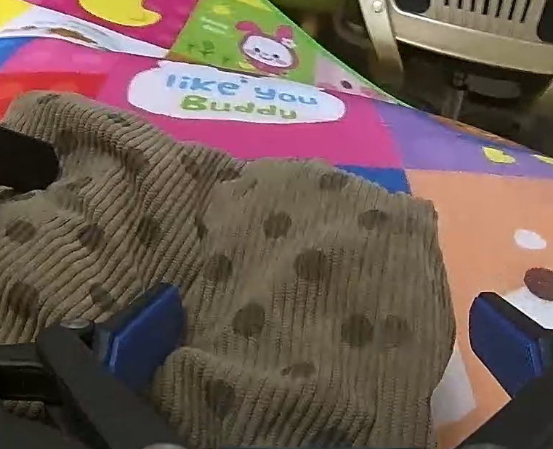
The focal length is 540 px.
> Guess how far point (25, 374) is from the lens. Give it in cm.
8.6 cm.
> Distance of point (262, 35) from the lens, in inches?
28.8 in.
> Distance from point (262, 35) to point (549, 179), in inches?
20.6 in.
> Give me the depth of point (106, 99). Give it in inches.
13.1 in.
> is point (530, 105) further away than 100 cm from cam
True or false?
False.
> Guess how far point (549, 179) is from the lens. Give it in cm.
30.3 cm.
